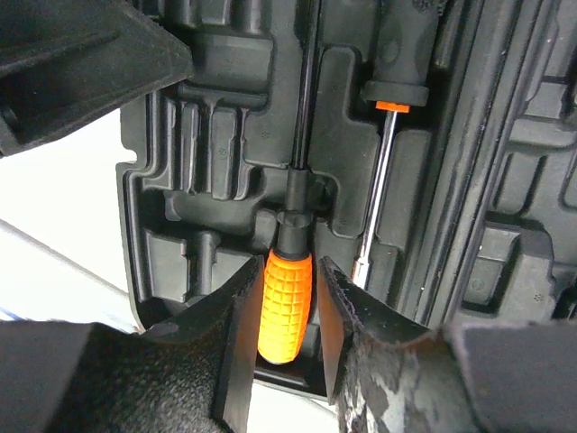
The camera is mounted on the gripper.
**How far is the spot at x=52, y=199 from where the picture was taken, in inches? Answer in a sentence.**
The spot at x=52, y=199 is at a depth of 9 in.

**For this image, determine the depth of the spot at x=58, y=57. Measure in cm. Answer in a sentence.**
Relative to the camera, the spot at x=58, y=57 sits at a depth of 12 cm.

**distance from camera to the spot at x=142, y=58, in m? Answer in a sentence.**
In camera coordinates, the spot at x=142, y=58 has a depth of 0.14 m.

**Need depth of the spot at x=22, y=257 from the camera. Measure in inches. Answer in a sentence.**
In this image, the depth of the spot at x=22, y=257 is roughly 10 in.

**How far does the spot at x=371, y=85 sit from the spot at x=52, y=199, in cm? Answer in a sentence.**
The spot at x=52, y=199 and the spot at x=371, y=85 sit about 20 cm from each other.

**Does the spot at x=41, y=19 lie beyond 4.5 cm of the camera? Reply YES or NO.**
YES

